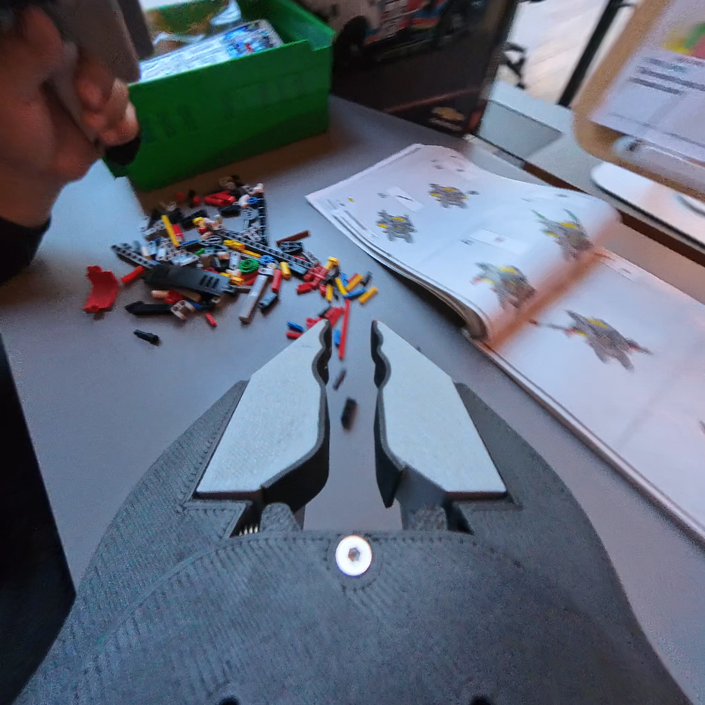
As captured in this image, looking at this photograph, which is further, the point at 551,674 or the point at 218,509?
the point at 218,509

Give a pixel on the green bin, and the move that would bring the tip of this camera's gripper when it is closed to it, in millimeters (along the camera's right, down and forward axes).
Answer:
(228, 107), offset (-142, -270, 189)

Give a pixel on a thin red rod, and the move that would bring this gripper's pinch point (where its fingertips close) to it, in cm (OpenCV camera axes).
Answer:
(344, 332), offset (-0.6, -0.5, 11.7)

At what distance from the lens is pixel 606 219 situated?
0.281 m

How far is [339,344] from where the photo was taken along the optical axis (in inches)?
10.48

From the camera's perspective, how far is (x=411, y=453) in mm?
72

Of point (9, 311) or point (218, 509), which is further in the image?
point (9, 311)

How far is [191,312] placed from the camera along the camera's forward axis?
0.287 meters

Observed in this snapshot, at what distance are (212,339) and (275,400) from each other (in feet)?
0.706

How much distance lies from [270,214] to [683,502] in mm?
442

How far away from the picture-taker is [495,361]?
0.829ft

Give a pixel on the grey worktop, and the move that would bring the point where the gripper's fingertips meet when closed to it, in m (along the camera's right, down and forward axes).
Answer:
(114,400), offset (-0.197, 0.054, 0.093)

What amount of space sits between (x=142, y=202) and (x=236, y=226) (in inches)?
5.25

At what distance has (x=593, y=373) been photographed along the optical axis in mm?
243

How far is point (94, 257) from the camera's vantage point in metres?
0.322

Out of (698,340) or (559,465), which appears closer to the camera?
(559,465)

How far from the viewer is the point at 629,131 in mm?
276

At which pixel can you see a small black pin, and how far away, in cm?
(349, 412), 23.3 cm

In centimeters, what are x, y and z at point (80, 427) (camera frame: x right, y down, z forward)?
(-21.7, 6.0, 23.6)

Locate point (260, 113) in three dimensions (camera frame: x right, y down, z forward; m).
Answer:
(-0.113, -0.295, 0.365)

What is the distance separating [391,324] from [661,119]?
0.979ft
